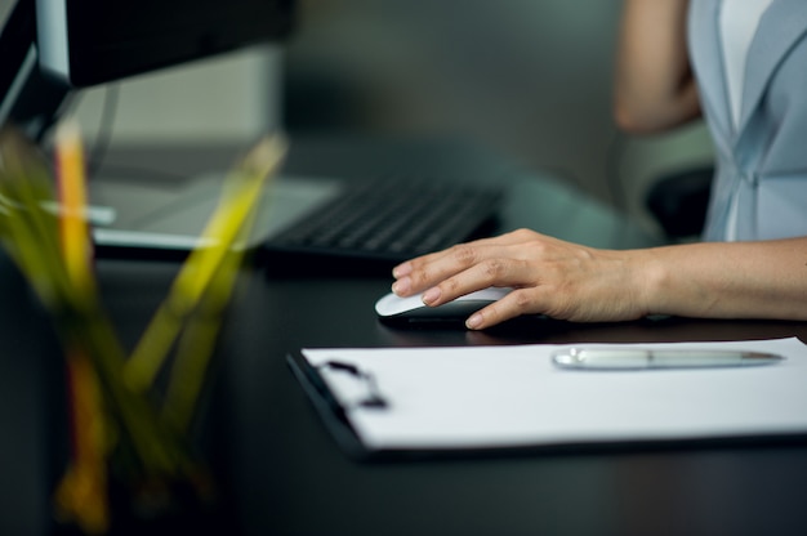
What's the physical length of the silver pen at pixel [658, 358]? A rough figure will do. -> 5 in
depth of the silver pen at pixel [658, 358]
A rough figure will do. -> 37 in
Do you think the computer mouse at pixel [438, 312] or the clipboard clip at pixel [365, 379] is closer to the camera? -> the clipboard clip
